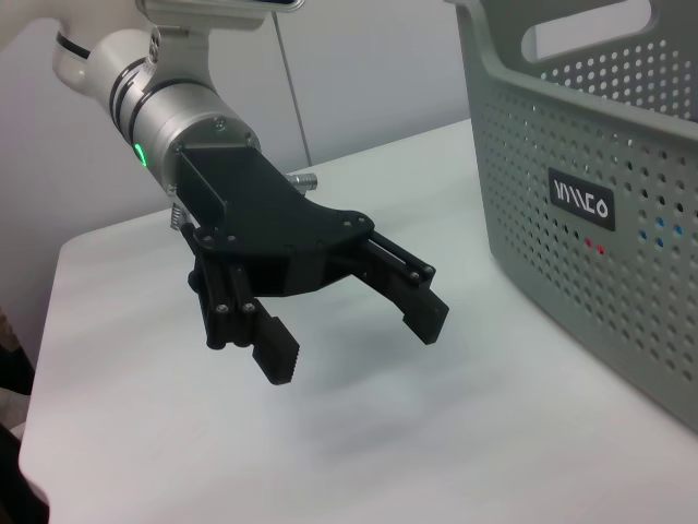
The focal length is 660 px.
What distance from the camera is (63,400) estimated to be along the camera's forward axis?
1.529 ft

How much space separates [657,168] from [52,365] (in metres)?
0.441

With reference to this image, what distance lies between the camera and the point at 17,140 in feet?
2.298

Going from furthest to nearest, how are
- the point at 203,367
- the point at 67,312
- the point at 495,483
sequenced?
the point at 67,312, the point at 203,367, the point at 495,483

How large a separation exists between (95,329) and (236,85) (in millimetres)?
342

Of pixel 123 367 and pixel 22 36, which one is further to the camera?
pixel 22 36

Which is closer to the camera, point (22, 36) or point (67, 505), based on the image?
point (67, 505)

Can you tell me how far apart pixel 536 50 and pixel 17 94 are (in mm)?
597

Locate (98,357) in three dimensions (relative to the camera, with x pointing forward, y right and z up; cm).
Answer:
(50.5, -19.5, -7.0)

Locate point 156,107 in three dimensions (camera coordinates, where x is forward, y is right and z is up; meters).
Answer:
(0.380, -0.114, 0.090)

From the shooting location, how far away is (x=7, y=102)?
2.236 feet

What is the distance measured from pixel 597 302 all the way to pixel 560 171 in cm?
7.4

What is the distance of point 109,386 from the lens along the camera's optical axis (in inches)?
18.44

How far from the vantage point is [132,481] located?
37.9cm

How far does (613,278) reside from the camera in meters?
0.342

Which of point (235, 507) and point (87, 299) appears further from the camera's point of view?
point (87, 299)

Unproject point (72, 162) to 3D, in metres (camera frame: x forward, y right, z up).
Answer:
(0.727, -0.309, 0.112)

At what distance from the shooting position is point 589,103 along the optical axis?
30.5cm

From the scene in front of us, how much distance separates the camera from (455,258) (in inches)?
20.66

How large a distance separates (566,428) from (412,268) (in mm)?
121

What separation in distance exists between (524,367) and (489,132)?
0.150 metres

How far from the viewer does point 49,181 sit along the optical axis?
727 mm

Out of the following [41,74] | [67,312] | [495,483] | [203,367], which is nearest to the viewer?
[495,483]
